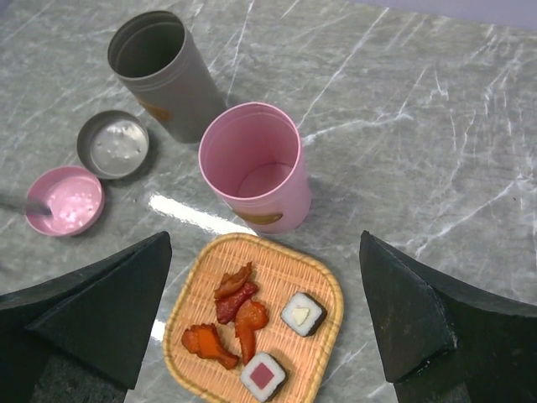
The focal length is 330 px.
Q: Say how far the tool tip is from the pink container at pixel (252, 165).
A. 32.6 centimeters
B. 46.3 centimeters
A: A.
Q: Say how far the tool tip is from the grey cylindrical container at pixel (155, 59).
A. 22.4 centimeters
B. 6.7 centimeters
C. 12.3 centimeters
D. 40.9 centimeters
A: D.
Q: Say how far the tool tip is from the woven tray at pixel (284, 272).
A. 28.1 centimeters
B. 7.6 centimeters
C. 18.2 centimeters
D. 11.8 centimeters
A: A.
